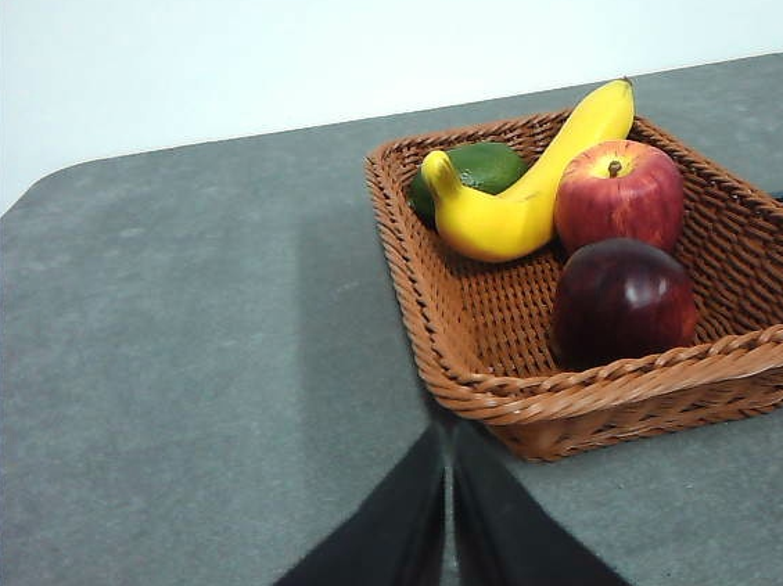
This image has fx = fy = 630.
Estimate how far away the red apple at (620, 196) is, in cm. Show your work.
True size: about 6.6 cm
Endpoints: (557, 196), (683, 196)
Size in the image = 683 - 557 = 126 px
Distance from the camera = focal length * true size / size in the image = 630 * 6.6 / 126 = 33.0 cm
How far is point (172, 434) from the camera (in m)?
0.30
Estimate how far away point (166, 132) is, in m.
0.68
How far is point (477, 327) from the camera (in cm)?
34.1
